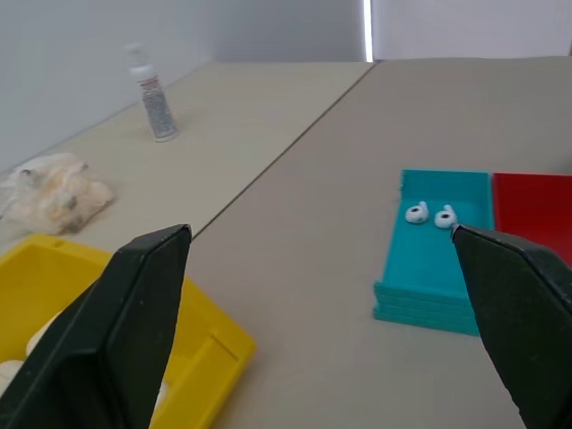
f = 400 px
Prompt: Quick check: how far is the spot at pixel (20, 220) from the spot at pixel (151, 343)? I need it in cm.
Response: 39.4

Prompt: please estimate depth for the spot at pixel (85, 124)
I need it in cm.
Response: 66.0

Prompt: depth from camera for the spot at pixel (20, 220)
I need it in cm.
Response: 38.8

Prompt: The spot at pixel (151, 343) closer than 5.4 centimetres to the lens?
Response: Nope.

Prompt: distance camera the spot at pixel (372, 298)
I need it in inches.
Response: 10.8

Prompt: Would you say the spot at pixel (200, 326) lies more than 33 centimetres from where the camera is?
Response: Nope.

